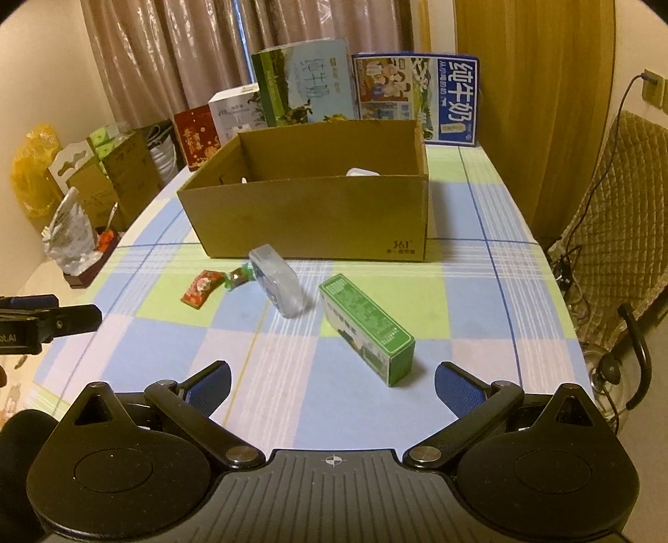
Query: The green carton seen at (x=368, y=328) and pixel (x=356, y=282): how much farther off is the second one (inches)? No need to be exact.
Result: 5
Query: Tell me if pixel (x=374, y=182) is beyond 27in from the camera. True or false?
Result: False
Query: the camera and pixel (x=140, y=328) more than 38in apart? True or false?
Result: False
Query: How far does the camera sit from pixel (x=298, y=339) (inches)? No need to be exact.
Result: 14
